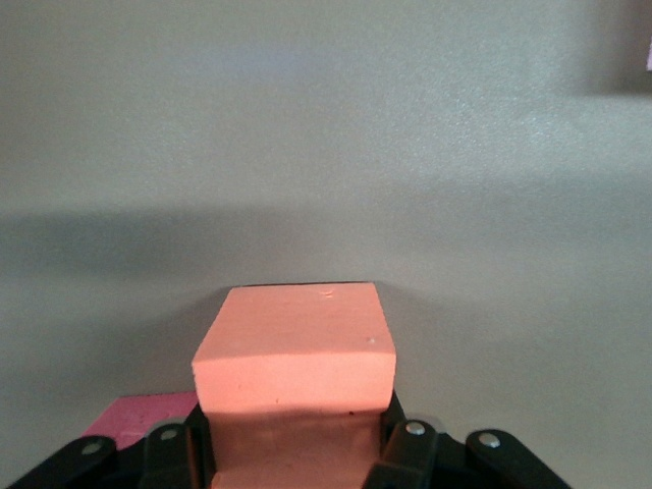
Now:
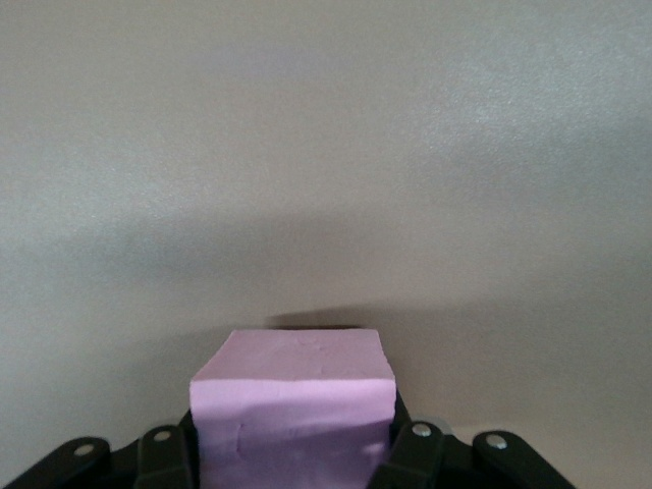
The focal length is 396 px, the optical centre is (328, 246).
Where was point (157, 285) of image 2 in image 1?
[145, 99]
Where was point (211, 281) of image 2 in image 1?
[211, 102]
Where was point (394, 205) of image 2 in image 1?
[428, 41]
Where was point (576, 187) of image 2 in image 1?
[618, 49]
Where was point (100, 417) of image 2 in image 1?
[53, 255]
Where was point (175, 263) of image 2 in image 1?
[172, 75]
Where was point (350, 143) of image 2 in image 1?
out of view
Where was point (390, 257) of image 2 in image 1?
[415, 100]
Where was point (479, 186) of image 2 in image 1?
[520, 33]
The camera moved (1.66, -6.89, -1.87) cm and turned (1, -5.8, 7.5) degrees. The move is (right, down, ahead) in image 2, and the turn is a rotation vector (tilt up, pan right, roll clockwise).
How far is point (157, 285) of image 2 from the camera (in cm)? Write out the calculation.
Same point in image 1: (145, 99)
Lens distortion: small
Corrected for the turn = (145, 99) rotated by (-1, 5.8, -7.5) degrees = (176, 134)
Disparity in y = 134 - 285 = -151 px
Pixels from centre = 134 - 246 = -112 px
Depth = (focal length · move down - pixels from centre · move ahead) / disparity = (396 · (-6.89) - (-112) · (-1.87)) / (-151) = (-2728.44 - 209.44) / (-151) = -2937.88 / (-151) = 19.5 cm
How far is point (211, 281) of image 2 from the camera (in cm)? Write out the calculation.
Same point in image 1: (211, 102)
Lens distortion: small
Corrected for the turn = (211, 102) rotated by (-1, 5.8, -7.5) degrees = (237, 127)
Disparity in y = 127 - 281 = -154 px
Pixels from centre = 127 - 246 = -119 px
Depth = (focal length · move down - pixels from centre · move ahead) / disparity = (396 · (-6.89) - (-119) · (-1.87)) / (-154) = (-2728.44 - 222.53) / (-154) = -2950.97 / (-154) = 19.2 cm
